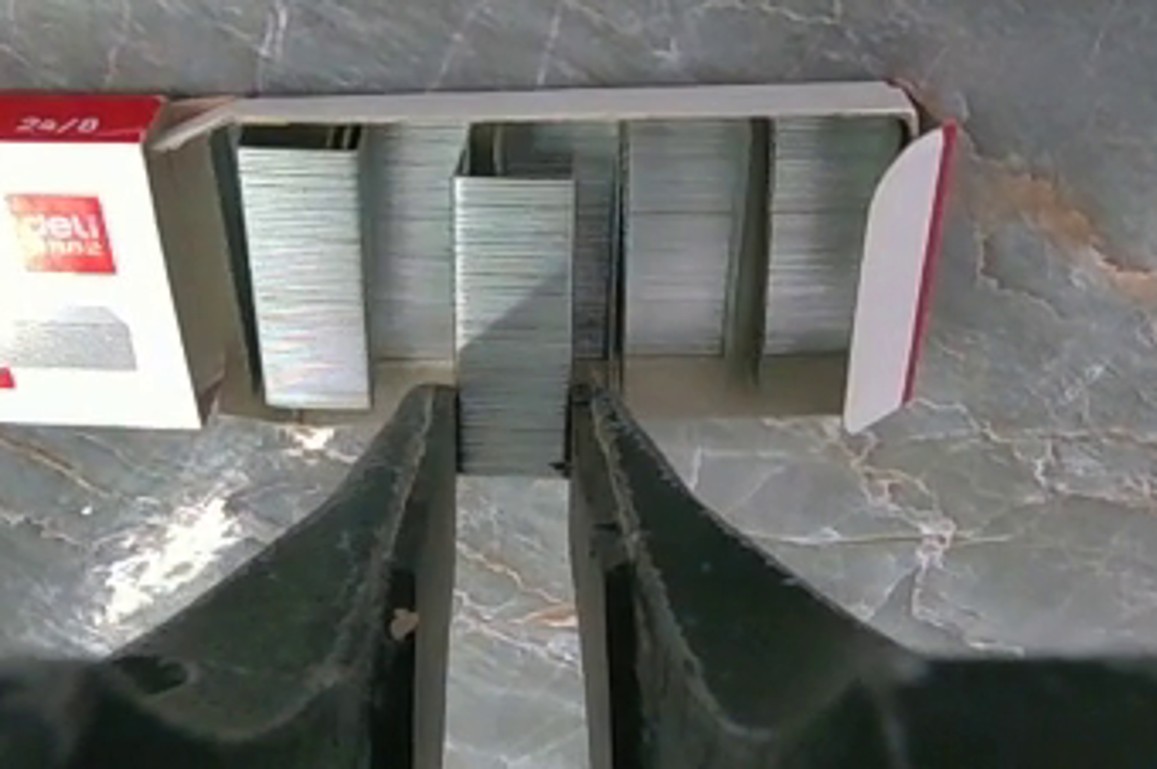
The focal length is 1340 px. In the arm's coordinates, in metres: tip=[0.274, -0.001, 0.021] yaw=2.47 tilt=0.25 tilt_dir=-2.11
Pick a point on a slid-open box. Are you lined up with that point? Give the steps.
Slid-open box: pixel (113, 260)
Spot straight below the gripper: (508, 416)
Offset right in the image: about -0.041 m
Offset up in the image: about 0.020 m
Image right, in the arm's axes = (cos(yaw), sin(yaw)) = (cos(2.47), sin(2.47)) = (-0.783, 0.622)
Image up, in the arm's axes = (-sin(yaw), cos(yaw)) = (-0.622, -0.783)
Move = offset right * image right + offset up * image up = -0.041 * (-0.783, 0.622) + 0.020 * (-0.622, -0.783) = (0.020, -0.041) m
Goal = tip + move = (0.274, -0.001) + (0.020, -0.041) = (0.294, -0.042) m
Length of the move = sqrt(0.020^2 + (-0.041)^2) = 0.046 m
Lined up (within 0.02 m)? 0.046 >= 0.02, so no
